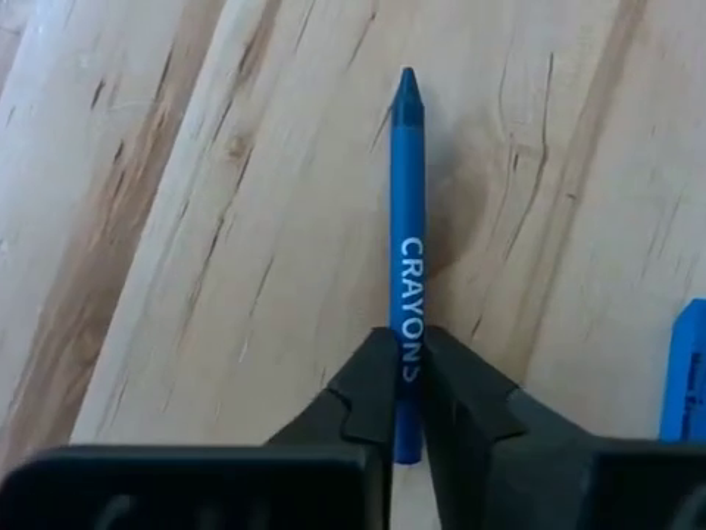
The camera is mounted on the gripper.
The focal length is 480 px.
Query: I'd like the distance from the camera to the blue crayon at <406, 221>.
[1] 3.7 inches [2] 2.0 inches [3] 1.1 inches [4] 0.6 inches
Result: 1
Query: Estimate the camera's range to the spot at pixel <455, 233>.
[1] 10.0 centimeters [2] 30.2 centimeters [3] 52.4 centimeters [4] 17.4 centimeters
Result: 1
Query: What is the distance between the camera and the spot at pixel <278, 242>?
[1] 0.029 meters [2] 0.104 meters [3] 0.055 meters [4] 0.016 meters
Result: 2
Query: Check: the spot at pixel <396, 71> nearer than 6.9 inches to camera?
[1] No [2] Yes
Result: 2
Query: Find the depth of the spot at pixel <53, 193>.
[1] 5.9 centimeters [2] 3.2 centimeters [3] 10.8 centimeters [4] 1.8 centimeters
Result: 3
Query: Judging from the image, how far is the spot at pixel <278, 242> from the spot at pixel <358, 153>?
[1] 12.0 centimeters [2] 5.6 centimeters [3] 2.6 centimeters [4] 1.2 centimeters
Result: 3
